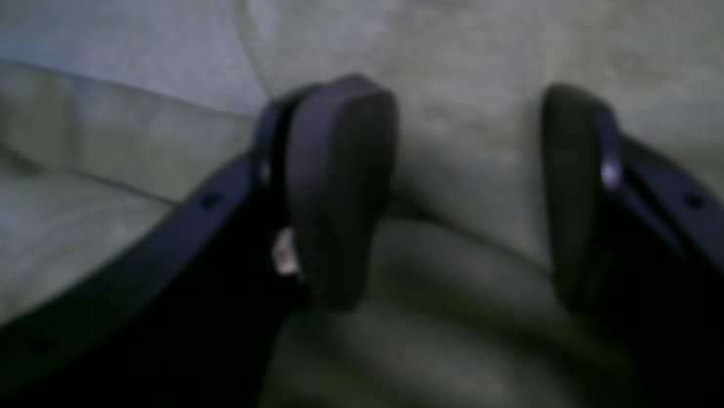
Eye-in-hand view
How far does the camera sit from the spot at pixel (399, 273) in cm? 11.0 cm
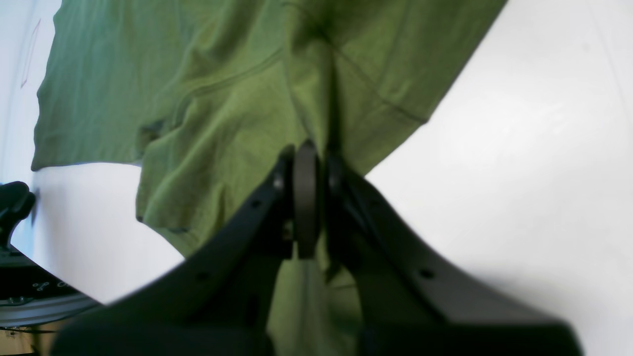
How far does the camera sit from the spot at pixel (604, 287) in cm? 8.7 cm
